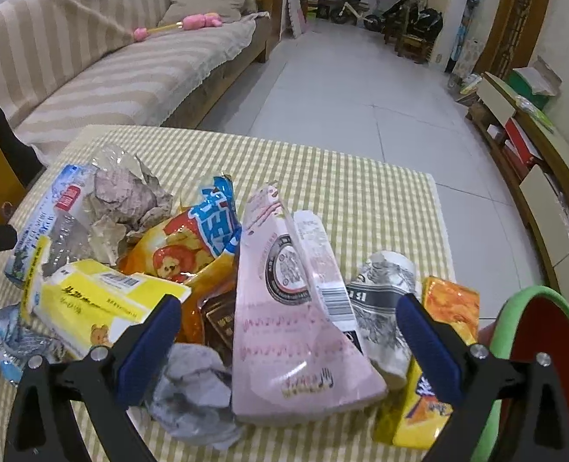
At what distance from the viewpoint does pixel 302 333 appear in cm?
12.9

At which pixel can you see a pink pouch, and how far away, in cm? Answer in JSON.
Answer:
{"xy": [291, 326], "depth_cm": 13.2}

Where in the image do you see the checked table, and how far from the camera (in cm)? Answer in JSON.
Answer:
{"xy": [359, 192], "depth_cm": 27.3}

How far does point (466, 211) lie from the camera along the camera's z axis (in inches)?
34.85

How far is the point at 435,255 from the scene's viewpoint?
23.0 cm

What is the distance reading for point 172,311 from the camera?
98 mm

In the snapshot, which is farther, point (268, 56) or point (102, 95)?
point (268, 56)

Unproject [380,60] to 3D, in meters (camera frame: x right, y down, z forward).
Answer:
(0.869, -1.543, 1.929)

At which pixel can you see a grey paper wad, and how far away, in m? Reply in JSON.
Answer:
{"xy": [196, 390], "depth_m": 0.107}

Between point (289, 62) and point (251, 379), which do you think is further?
point (289, 62)

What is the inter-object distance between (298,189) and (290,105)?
1.10 m

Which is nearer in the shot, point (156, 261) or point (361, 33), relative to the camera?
point (156, 261)

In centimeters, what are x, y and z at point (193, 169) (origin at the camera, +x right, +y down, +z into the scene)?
(-9.9, -6.6, 27.3)

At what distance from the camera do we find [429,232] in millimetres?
247

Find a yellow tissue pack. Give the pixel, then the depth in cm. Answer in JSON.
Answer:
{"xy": [96, 300], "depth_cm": 11.6}

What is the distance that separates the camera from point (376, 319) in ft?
0.51

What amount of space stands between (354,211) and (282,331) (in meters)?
0.16

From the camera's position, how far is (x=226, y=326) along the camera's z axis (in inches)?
6.21

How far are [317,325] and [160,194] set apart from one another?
14.4 cm

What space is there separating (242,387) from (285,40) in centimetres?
266.7

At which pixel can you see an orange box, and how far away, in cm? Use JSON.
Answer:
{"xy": [452, 304], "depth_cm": 16.3}

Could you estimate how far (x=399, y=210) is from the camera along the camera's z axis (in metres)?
0.26
